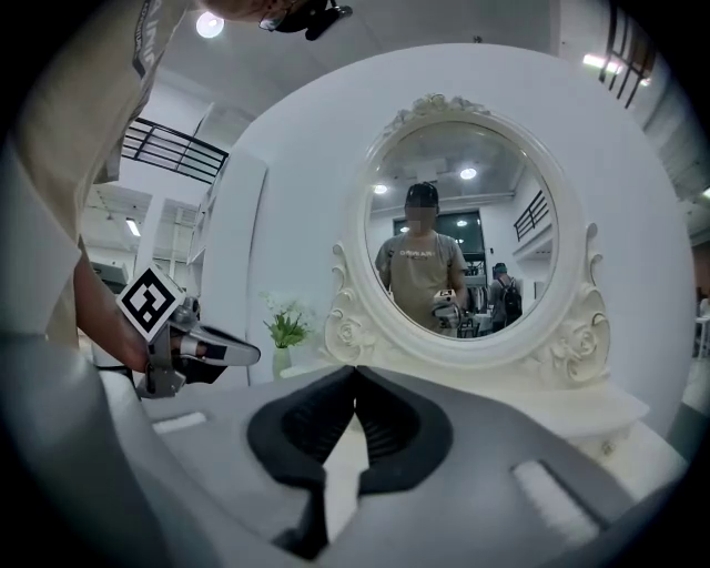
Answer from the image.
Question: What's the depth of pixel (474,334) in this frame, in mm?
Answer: 302

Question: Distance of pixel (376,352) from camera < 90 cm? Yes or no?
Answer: yes

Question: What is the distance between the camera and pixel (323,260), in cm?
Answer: 55.5

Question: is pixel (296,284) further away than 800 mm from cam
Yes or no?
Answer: no

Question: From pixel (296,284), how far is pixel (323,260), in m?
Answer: 0.159

